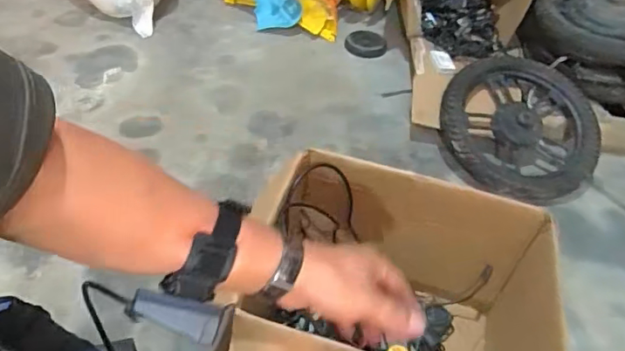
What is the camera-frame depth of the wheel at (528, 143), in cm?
128.3
